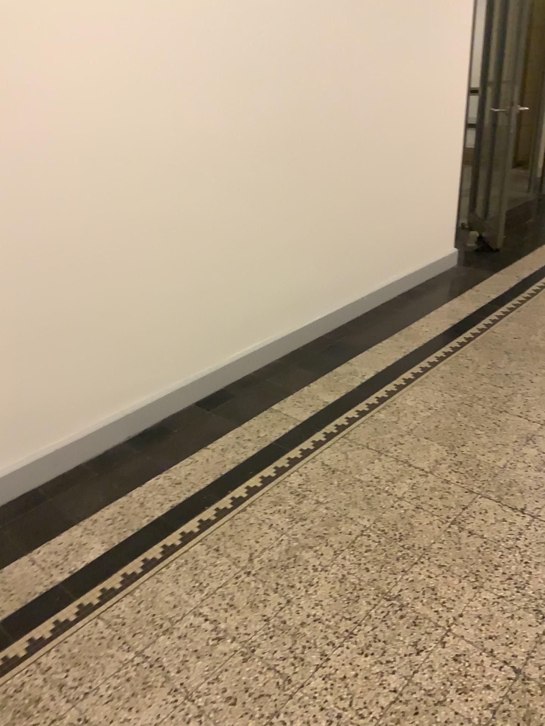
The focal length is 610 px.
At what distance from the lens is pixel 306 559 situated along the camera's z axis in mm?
1939

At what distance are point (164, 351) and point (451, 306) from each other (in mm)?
2006

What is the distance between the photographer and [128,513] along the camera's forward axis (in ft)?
7.19

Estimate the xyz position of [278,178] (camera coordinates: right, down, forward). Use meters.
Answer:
(0.03, -0.87, 2.98)

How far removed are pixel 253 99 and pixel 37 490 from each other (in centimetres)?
189

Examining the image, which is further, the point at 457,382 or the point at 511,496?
the point at 457,382

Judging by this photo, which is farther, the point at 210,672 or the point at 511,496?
the point at 511,496

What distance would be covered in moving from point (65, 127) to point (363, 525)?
1.72 meters

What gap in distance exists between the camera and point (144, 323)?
2.61m

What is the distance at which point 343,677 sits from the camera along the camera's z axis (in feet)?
5.14

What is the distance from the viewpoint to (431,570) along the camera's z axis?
6.15 feet

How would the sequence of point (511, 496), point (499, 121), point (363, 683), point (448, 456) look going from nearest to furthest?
point (363, 683) < point (511, 496) < point (448, 456) < point (499, 121)

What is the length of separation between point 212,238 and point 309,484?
120 cm

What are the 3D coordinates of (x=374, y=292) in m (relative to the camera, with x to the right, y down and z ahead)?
(0.66, -0.40, 3.88)

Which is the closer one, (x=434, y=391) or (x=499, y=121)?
(x=434, y=391)

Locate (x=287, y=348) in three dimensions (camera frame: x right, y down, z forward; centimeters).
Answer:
(9, -3, 335)

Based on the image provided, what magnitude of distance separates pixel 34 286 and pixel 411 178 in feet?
8.44

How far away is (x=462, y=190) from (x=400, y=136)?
103 cm

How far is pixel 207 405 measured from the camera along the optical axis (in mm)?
2877

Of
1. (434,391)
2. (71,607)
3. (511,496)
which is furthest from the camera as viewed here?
(434,391)

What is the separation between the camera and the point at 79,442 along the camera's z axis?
8.13 ft

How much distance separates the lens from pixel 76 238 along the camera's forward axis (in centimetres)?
226

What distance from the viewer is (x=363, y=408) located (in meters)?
2.80
